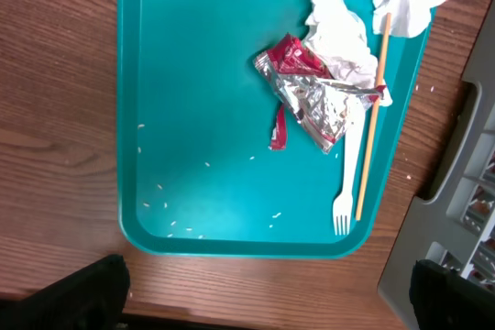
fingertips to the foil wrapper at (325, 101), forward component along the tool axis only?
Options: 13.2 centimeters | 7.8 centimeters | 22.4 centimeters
22.4 centimeters
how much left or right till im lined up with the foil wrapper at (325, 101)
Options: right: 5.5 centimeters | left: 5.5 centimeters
right: 5.5 centimeters
